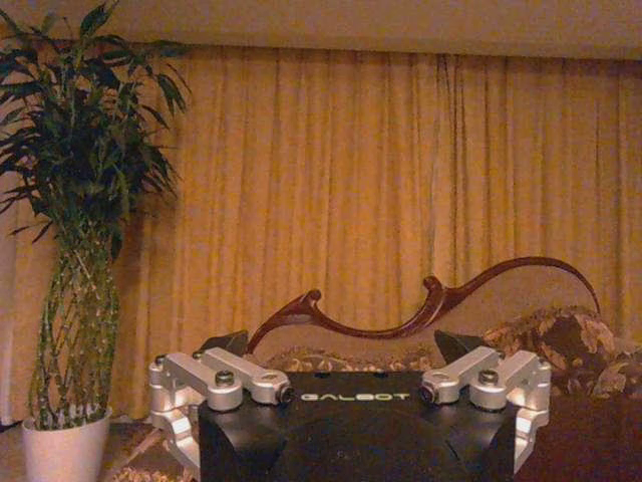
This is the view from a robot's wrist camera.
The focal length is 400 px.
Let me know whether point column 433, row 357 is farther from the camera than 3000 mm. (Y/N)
N
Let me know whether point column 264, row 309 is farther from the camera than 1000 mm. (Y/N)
Y
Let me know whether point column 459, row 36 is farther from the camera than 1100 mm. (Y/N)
Y
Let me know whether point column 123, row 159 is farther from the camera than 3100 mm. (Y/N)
N
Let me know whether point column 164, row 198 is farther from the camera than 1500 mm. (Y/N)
Y
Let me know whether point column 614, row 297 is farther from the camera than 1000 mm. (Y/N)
Y
